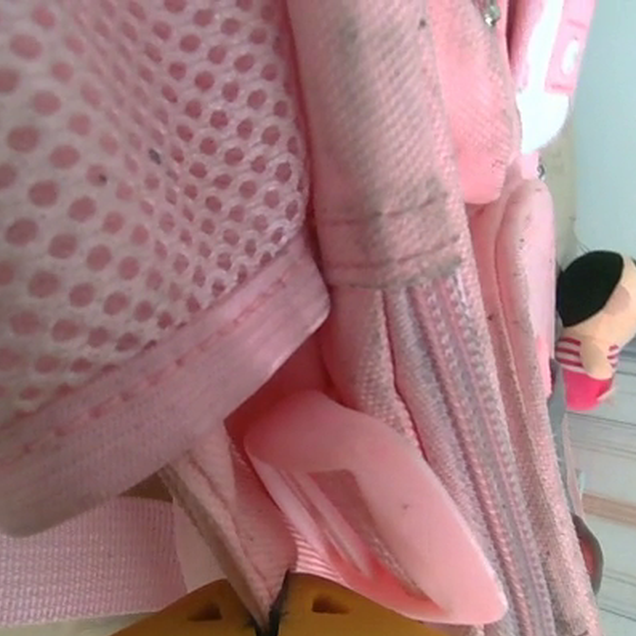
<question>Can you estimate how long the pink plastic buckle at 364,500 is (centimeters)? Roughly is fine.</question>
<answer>about 4 centimeters</answer>
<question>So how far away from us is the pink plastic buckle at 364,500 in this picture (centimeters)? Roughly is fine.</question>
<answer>about 9 centimeters</answer>
